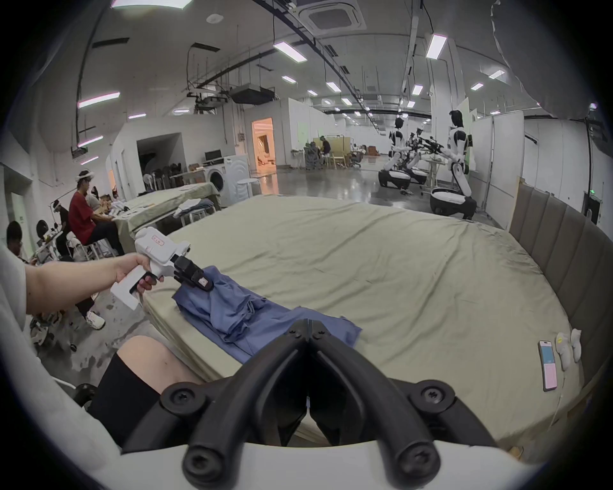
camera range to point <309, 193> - 357.1 cm
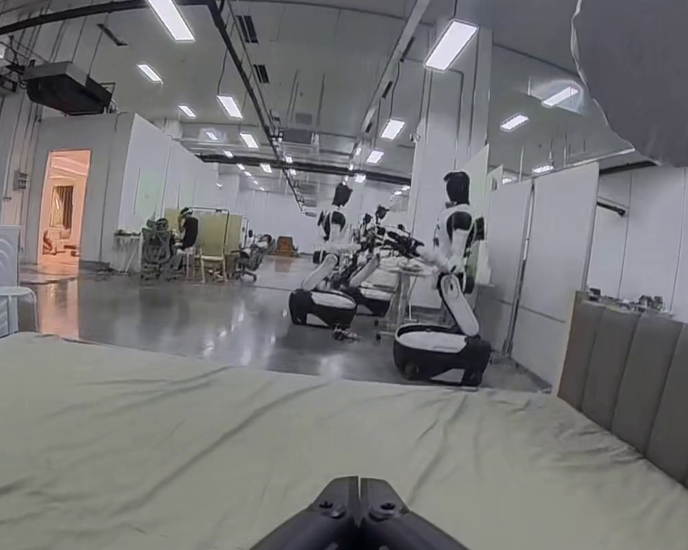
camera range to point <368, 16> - 643.2 cm
